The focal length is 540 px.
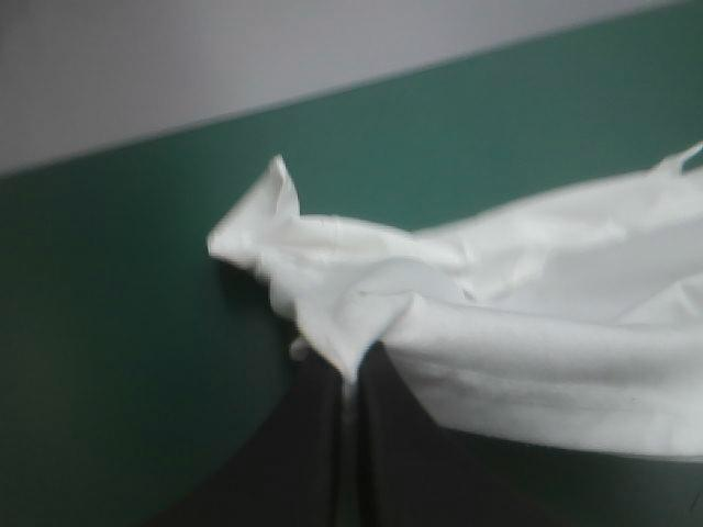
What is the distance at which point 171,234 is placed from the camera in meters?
0.58

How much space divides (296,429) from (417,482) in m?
0.02

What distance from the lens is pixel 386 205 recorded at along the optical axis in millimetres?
588

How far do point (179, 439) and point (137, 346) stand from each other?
0.326 ft

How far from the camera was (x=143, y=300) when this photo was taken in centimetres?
54.2

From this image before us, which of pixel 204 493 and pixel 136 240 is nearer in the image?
pixel 204 493

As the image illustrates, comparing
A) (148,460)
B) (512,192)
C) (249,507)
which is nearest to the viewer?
(249,507)

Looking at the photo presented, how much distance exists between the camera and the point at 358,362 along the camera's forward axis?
10.5cm

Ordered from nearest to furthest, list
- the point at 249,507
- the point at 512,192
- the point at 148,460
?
the point at 249,507, the point at 148,460, the point at 512,192

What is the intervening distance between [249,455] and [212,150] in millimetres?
592

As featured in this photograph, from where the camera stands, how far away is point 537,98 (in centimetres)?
65.7

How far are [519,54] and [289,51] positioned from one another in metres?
0.36

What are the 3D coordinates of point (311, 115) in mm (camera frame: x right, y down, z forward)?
(-43, -146, 657)

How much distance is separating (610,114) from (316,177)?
1.154 ft

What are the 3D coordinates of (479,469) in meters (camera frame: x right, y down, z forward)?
(0.017, 0.030, 0.071)

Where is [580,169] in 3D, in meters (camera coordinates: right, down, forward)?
(0.257, -0.074, 0.603)

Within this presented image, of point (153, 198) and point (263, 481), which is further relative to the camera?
point (153, 198)

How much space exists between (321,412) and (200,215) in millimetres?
530

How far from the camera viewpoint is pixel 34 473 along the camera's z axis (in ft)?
1.52

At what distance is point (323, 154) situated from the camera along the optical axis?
0.63 m

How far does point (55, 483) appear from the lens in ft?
1.49

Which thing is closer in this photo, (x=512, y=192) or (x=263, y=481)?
(x=263, y=481)

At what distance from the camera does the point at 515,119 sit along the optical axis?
64.2cm
